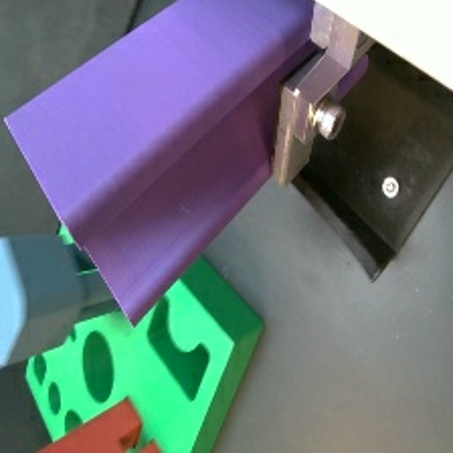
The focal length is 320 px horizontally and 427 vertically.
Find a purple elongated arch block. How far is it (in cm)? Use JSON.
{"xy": [146, 152], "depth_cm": 8.8}
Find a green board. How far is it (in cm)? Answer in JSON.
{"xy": [183, 367], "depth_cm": 27.2}
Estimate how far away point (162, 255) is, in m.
0.116
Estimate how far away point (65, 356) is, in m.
0.344
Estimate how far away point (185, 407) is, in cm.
25.1
